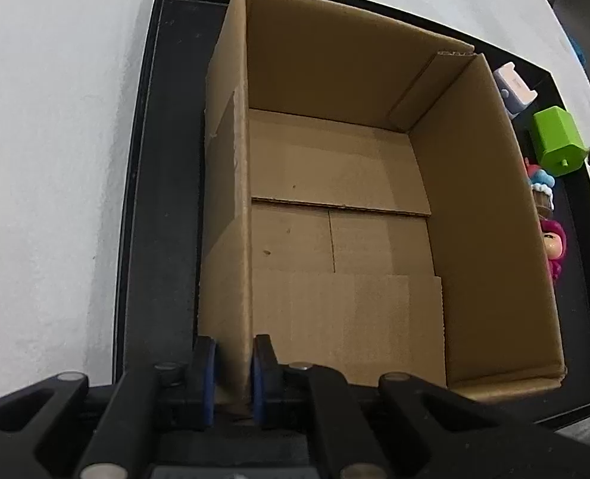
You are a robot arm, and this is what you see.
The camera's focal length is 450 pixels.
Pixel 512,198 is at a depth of 9 inches.
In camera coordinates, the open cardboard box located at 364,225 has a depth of 11 inches.
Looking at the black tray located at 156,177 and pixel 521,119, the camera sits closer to the black tray located at 156,177.
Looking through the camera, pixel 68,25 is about 11 inches away.
